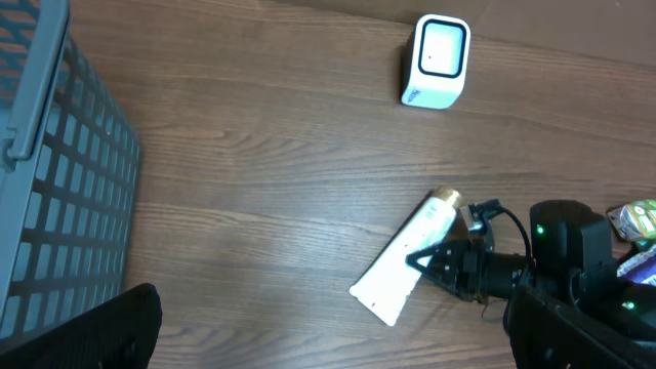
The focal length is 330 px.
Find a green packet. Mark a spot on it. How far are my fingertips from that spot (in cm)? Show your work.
Where the fingertips would meet: at (326, 303), depth ≈ 9.5 cm
Green packet: at (631, 218), depth ≈ 52.5 cm
Ahead = object depth - fingertip depth = 52.5 - 9.5 = 43.0 cm
Right of the fingertips ≈ 48.3 cm
Down from the fingertips ≈ 1.9 cm
Distance = sqrt(ahead^2 + right^2 + down^2) = sqrt(43.0^2 + 48.3^2 + 1.9^2) = 64.7 cm
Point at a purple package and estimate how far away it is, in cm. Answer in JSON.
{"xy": [637, 270], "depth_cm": 51.8}
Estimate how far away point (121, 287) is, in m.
0.435
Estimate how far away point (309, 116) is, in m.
0.541
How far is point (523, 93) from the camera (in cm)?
60.6
